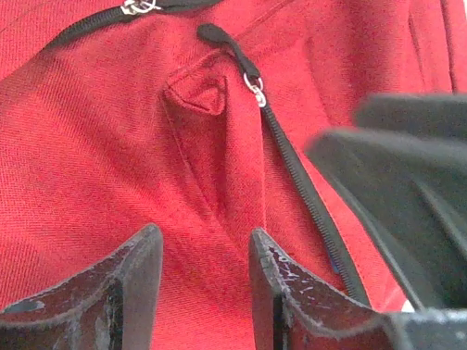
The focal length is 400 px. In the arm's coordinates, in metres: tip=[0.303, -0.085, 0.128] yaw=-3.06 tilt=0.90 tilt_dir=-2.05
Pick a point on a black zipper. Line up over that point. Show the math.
Black zipper: pixel (212, 33)
Going straight down, the gripper lands at: (145, 204)
Gap right in the picture ≈ 0.038 m
Gap up in the picture ≈ 0.084 m
Picture right, in the arm's axes = (cos(yaw), sin(yaw)) = (cos(-3.06), sin(-3.06)) = (-0.997, -0.082)
Picture up, in the arm's axes = (-sin(yaw), cos(yaw)) = (0.082, -0.997)
Move = gap right · picture right + gap up · picture up = 0.038 · (-0.997, -0.082) + 0.084 · (0.082, -0.997) = (-0.031, -0.087) m
Target = tip + move = (0.303, -0.085) + (-0.031, -0.087) = (0.272, -0.172) m
Distance to move = √((-0.031)² + (-0.087)²) = 0.092 m
Lined up before moving (within 0.02 m)? 0.092 ≥ 0.02, so no
